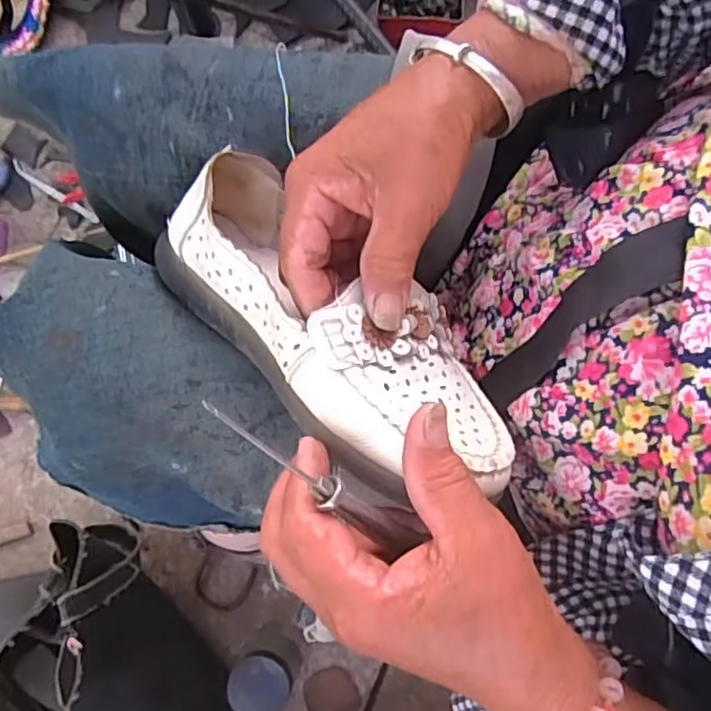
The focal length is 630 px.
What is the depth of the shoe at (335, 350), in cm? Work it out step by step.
Edges: (186, 193), (504, 489)
Actual size parallel to the image plane ≈ 21.5 cm
Size in the image = √((504 − 186)² + (489 − 193)²) = 434 px
Distance from the camera = focal length × actual size ÷ size in the image = 630 × 21.5 ÷ 434 = 31.2 cm
